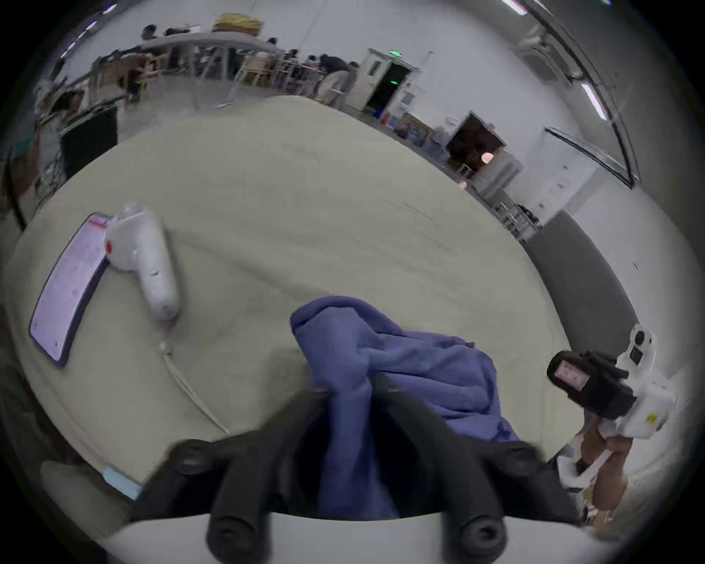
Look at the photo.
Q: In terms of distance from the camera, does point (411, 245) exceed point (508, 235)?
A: no
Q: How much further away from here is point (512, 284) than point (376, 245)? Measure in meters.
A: approx. 0.272 meters
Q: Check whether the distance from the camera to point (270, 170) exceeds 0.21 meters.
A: yes
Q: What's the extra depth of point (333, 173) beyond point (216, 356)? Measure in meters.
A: approx. 0.248 meters
